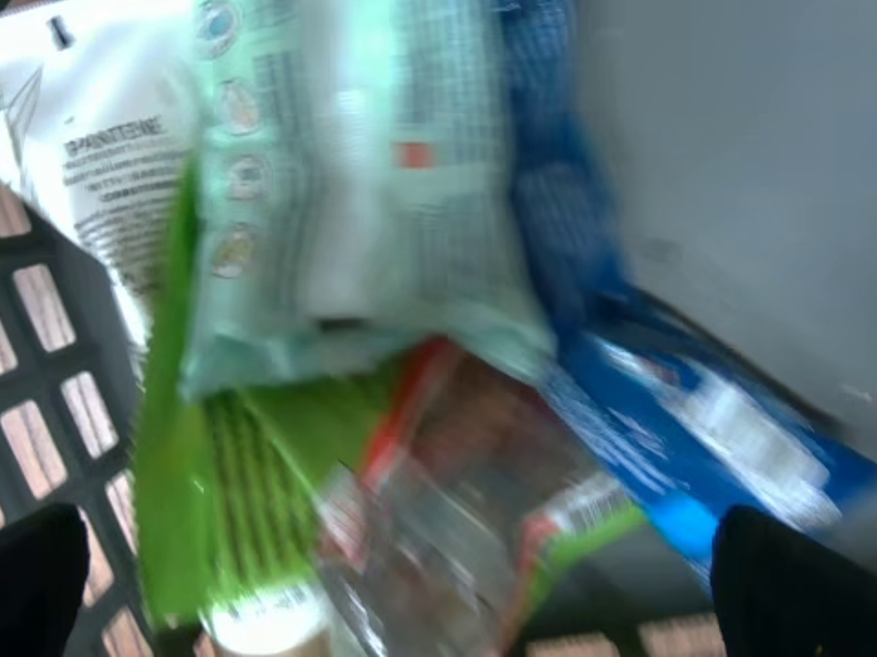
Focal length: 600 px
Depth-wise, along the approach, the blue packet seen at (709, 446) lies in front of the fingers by 6 cm.
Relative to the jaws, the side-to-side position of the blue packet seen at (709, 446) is 9 cm to the right.
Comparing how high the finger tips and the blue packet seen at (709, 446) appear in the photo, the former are lower.
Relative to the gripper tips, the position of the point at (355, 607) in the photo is lower.
